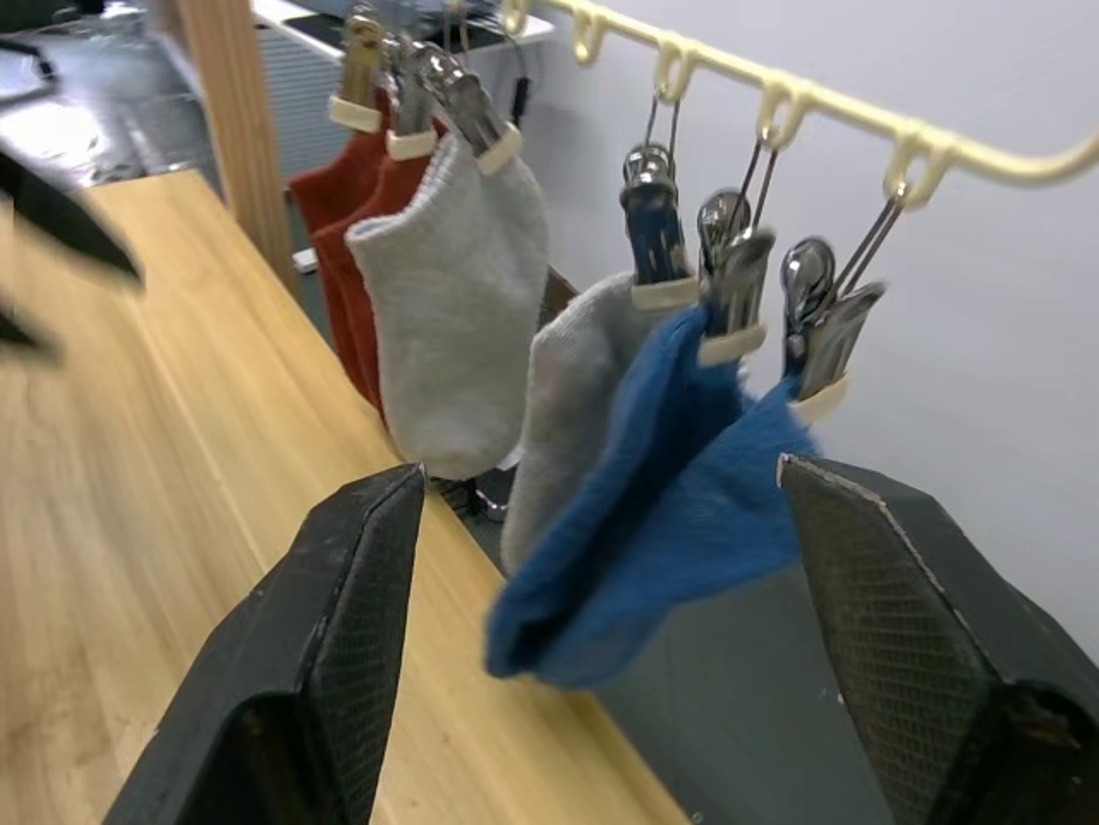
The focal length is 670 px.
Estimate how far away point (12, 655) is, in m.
0.303
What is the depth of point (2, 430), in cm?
39.3
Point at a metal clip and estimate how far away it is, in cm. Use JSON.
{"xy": [352, 110], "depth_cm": 29.1}
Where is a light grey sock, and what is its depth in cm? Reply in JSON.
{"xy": [452, 267], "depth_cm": 30.7}
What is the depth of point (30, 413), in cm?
40.3
